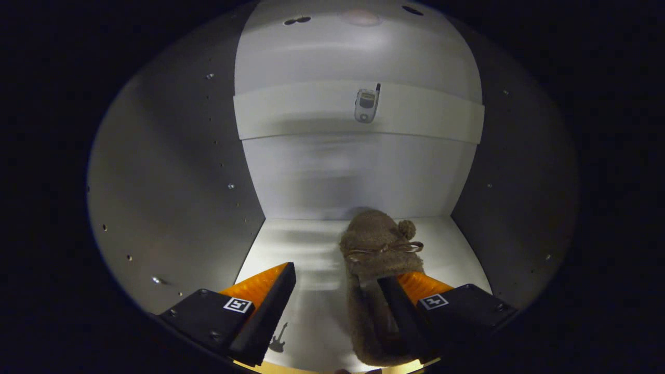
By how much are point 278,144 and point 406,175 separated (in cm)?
18.1

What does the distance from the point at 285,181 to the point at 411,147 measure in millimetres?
182

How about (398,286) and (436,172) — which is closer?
(398,286)

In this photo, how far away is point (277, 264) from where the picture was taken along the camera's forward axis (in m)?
0.198

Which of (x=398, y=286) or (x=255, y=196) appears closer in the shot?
(x=398, y=286)

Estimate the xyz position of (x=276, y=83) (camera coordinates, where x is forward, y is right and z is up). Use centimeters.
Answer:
(15.4, -7.3, 15.2)

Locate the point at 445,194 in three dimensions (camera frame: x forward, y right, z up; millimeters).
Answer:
(243, 181, 0)

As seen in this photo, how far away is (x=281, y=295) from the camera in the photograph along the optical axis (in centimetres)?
9.7

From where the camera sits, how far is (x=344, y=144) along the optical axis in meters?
0.202

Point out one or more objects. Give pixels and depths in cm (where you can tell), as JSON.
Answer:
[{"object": "back wall", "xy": [354, 176], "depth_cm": 23.0}, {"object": "small dark guitar-shaped sticker", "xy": [276, 342]}, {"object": "cabinet", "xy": [171, 181]}, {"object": "small pompom", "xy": [407, 228]}, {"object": "fuzzy brown slipper", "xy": [376, 249]}, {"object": "flip phone", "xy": [366, 103], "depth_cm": 17.0}]

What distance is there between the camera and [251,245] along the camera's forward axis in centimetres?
22.5

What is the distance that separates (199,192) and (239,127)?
0.385ft

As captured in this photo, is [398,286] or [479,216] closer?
[398,286]

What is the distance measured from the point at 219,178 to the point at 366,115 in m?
0.190

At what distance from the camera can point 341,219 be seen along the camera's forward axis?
0.279 metres

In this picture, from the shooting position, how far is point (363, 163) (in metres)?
0.218

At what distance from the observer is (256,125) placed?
0.612 feet

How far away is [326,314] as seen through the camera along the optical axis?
0.442 feet
